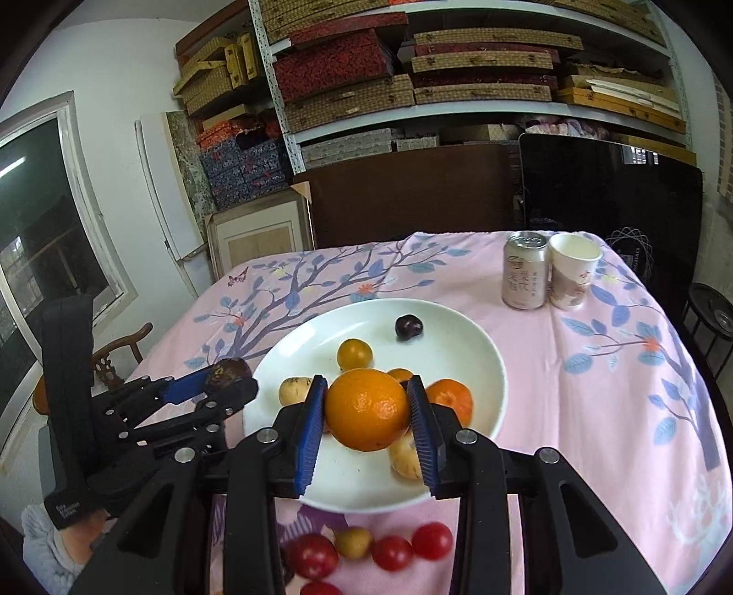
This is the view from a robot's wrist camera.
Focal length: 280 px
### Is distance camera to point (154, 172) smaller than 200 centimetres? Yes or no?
Yes

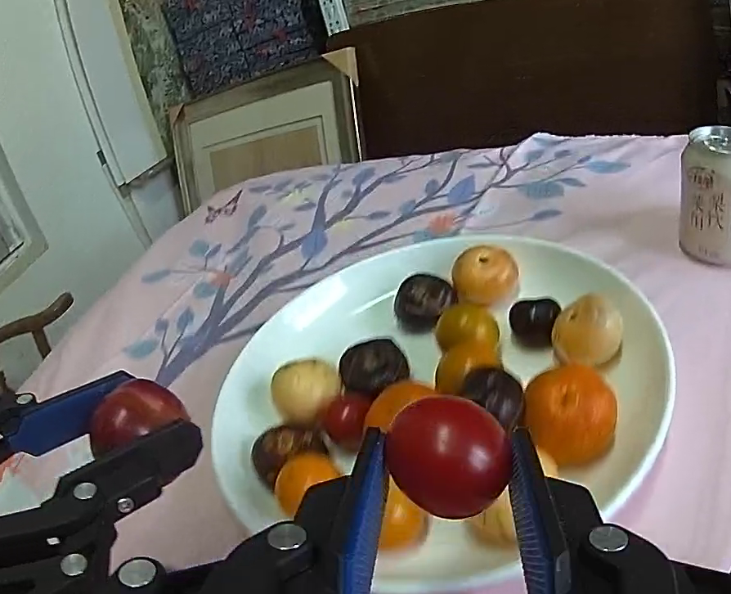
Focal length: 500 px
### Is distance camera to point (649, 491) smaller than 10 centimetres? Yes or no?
No

